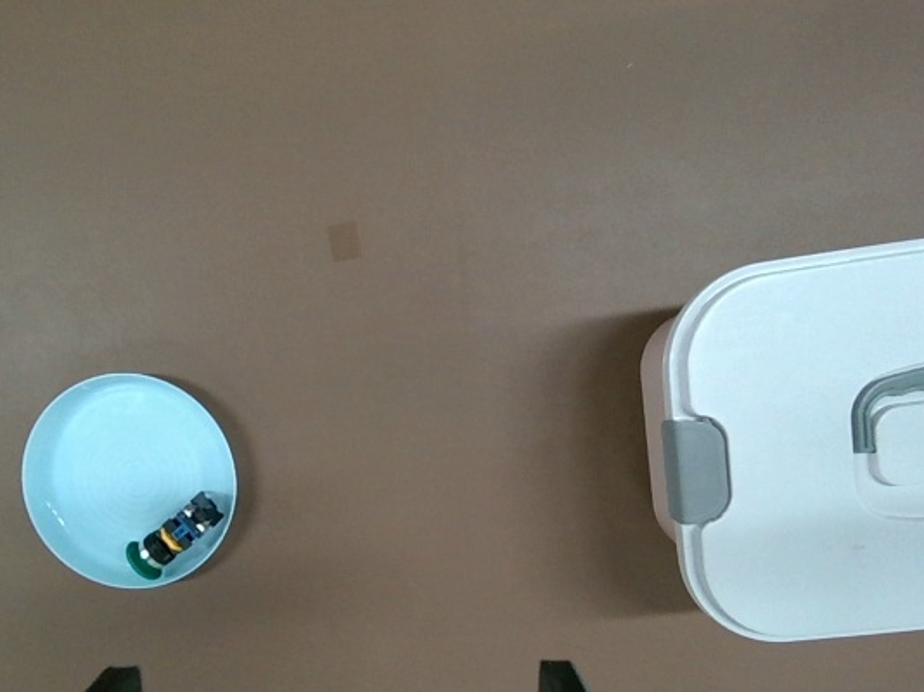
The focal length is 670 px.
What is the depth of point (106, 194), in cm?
55.9
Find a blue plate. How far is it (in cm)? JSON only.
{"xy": [123, 448], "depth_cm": 57.9}
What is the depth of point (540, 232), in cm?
54.5
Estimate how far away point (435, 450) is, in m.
0.568
